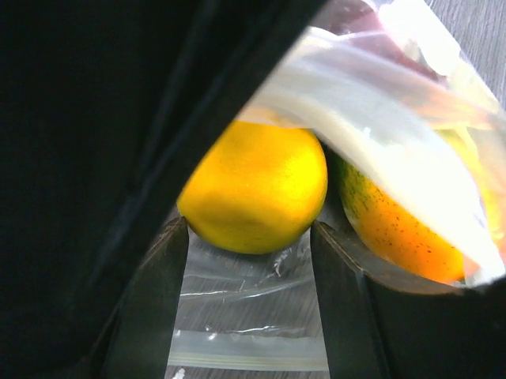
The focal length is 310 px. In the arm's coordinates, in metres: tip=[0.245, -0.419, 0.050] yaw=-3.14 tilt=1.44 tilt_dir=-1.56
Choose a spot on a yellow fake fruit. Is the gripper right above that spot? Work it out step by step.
Yellow fake fruit: at (254, 195)
Going straight down, the gripper lands at: (248, 226)
Error right in the picture ≈ 0.003 m
Error up in the picture ≈ 0.002 m
Picture right, in the arm's axes = (cos(yaw), sin(yaw)) = (cos(-3.14), sin(-3.14)) = (-1.000, -0.002)
Picture up, in the arm's axes = (-sin(yaw), cos(yaw)) = (0.002, -1.000)
Move = error right × picture right + error up × picture up = 0.003 × (-1.000, -0.002) + 0.002 × (0.002, -1.000) = (-0.003, -0.002) m
Target = tip + move = (0.245, -0.419) + (-0.003, -0.002) = (0.242, -0.421) m
Length of the move = √((-0.003)² + (-0.002)²) = 0.004 m
Lined up (within 0.02 m)? 0.004 < 0.02, so yes
